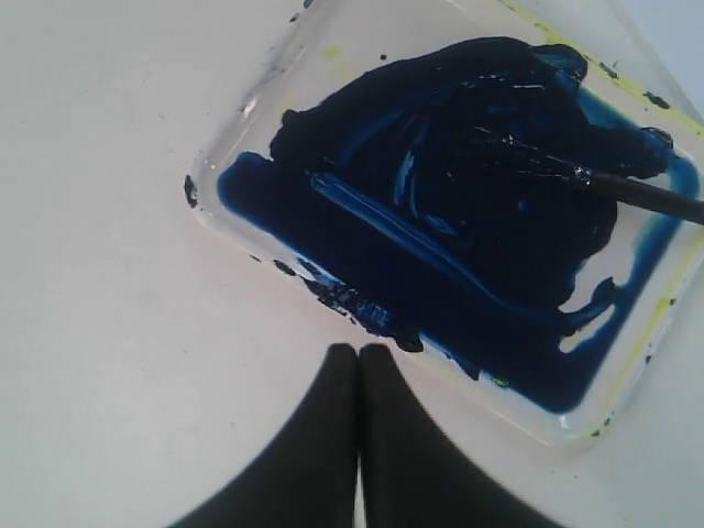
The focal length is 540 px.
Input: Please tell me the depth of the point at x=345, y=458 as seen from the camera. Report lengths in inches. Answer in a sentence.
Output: From the lens, the point at x=345, y=458 is about 3.0 in away.
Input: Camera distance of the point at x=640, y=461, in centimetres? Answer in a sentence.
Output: The camera is separated from the point at x=640, y=461 by 29.6 cm.
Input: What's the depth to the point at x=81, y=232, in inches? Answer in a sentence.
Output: In this image, the depth of the point at x=81, y=232 is roughly 11.3 in.
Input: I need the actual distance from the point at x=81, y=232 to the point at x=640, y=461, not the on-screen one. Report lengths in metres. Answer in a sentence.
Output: From the point at x=81, y=232 to the point at x=640, y=461 it is 0.323 m.
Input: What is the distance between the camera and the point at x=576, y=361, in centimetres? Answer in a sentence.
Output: Seen from the camera, the point at x=576, y=361 lies at a depth of 29.9 cm.
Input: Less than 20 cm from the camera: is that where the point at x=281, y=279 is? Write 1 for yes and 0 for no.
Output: 0
